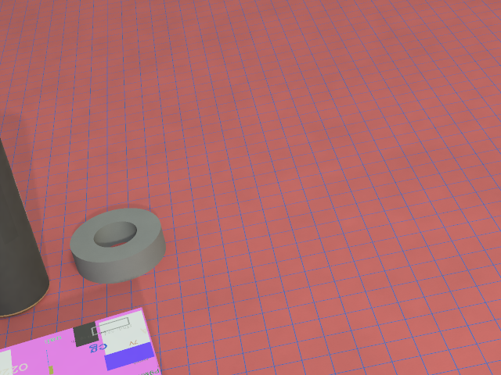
Euclidean distance the spot at pixel [40, 293] to the spot at pixel [89, 220] (centimetres) ... 7.5
the spot at pixel [14, 169] camera range (centimetres) ... 83.8
the spot at pixel [40, 293]/the spot at pixel [250, 18] closer to camera ... spot at pixel [40, 293]
sensor-to-spot at pixel [42, 279] distance (centimetres) ... 66.4
